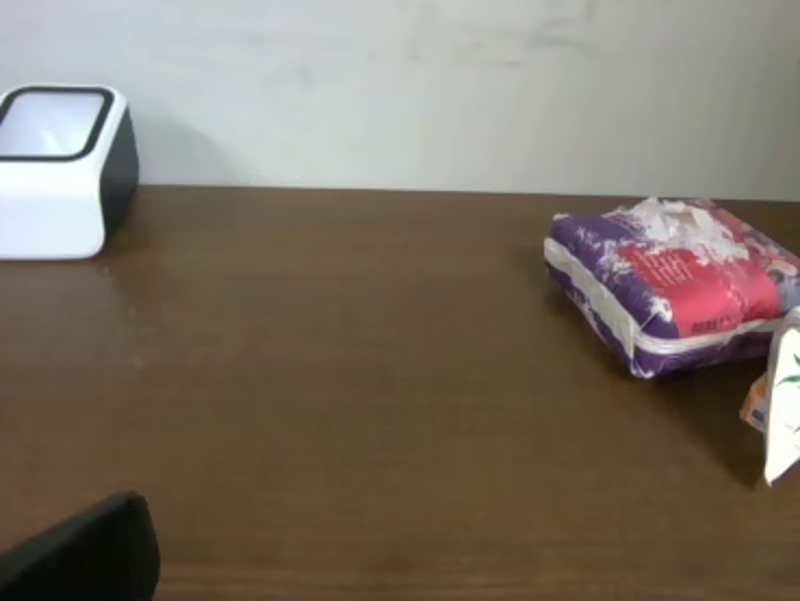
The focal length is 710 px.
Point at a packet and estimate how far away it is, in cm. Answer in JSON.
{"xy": [677, 278], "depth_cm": 38.8}
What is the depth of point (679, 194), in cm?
66.5
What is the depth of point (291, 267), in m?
0.497
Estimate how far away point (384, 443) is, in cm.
34.9
